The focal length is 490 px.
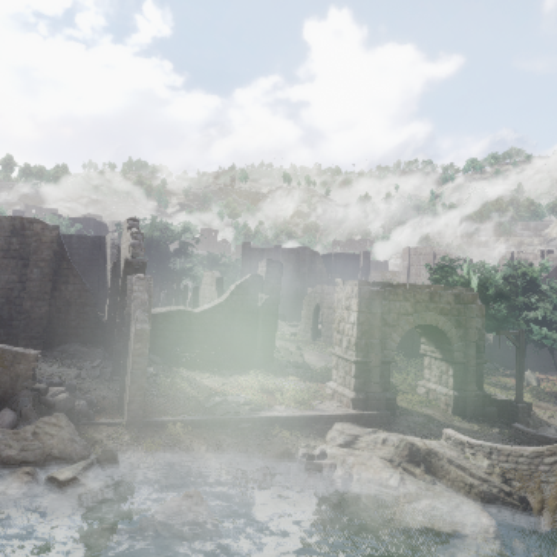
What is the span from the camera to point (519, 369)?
960 inches

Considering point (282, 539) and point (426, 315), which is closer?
point (282, 539)

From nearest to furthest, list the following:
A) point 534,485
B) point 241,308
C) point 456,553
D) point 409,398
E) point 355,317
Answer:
point 456,553
point 534,485
point 355,317
point 409,398
point 241,308

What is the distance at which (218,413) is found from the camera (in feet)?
69.8

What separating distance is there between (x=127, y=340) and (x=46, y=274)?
35.1ft

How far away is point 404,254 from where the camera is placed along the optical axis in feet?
227

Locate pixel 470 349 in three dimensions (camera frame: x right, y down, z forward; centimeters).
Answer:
(991, 364, 2550)

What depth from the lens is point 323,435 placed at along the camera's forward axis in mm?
21161

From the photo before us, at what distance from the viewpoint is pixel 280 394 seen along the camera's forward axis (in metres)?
24.8

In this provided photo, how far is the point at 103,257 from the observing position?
38.2 m

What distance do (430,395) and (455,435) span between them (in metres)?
7.05

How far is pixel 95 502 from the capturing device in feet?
50.8

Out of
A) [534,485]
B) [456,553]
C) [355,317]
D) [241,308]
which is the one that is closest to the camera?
[456,553]

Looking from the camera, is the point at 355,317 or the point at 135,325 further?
the point at 355,317

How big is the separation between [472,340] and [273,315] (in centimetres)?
1313

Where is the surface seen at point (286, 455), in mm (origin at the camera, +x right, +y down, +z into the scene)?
(334, 6624, 19123)

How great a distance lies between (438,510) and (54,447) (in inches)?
493

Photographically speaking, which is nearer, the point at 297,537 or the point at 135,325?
the point at 297,537

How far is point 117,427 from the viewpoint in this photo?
19.1 metres

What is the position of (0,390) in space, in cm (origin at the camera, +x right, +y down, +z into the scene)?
(-1021, 410, 1863)

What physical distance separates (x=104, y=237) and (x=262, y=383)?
20417mm

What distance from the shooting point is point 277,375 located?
29.7 metres

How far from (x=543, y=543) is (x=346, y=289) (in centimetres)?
1279
